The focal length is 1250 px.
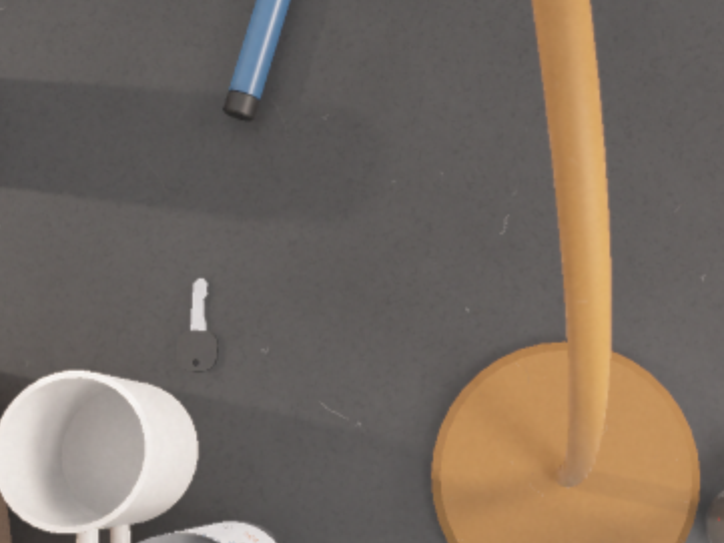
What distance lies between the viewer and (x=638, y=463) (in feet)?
2.129

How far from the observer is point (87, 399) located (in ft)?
2.292

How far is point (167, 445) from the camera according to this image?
637 mm

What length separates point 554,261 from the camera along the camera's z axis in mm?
688

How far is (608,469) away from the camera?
650 mm

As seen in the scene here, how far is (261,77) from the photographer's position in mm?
710
